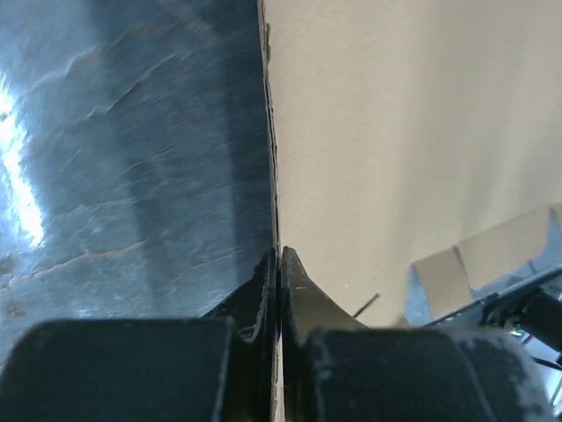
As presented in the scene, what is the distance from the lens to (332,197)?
26.0 cm

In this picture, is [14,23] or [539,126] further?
[539,126]

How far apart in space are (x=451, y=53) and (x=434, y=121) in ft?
0.164

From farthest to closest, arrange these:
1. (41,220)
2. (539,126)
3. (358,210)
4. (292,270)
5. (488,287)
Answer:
(488,287)
(539,126)
(358,210)
(41,220)
(292,270)

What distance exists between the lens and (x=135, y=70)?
0.554 ft

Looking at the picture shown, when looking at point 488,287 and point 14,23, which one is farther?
point 488,287

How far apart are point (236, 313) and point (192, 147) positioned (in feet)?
0.443

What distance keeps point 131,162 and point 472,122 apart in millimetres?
274

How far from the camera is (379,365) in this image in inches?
1.24

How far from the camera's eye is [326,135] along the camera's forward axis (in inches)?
9.32

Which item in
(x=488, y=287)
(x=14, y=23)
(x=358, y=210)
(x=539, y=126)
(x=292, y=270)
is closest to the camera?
(x=292, y=270)

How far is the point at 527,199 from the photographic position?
394mm

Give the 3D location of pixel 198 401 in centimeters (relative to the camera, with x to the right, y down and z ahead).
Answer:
(-0.7, 1.6, 3.0)

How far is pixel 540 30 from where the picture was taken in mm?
297

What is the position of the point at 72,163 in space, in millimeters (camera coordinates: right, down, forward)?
(-101, -23, 172)

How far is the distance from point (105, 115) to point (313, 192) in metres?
0.139

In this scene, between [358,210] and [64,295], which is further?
[358,210]

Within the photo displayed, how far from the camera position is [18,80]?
0.150 m

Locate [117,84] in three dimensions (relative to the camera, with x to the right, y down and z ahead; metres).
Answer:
(-0.078, -0.060, 0.168)

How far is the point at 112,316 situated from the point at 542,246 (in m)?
0.511

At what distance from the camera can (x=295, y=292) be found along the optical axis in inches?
3.77

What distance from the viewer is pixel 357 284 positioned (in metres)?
0.311

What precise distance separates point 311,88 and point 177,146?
8.9cm
